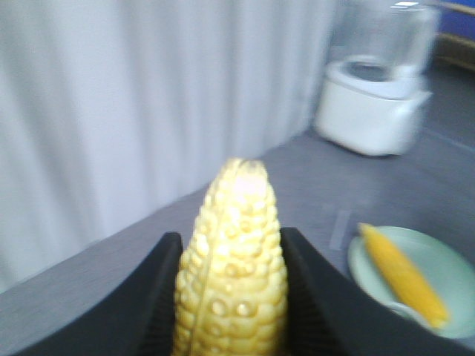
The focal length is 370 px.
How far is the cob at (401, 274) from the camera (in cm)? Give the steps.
Real span ~ 5.1 cm
Edge pixels: (388, 285), (415, 265)
Span in the image = sqrt((415 - 388)**2 + (285 - 265)**2) = 34 px
Distance from the camera = focal length * real span / span in the image = 370 * 5.1 / 34 = 55.5 cm
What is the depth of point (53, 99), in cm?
46.8
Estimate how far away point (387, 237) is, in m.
0.67
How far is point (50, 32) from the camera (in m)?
0.42
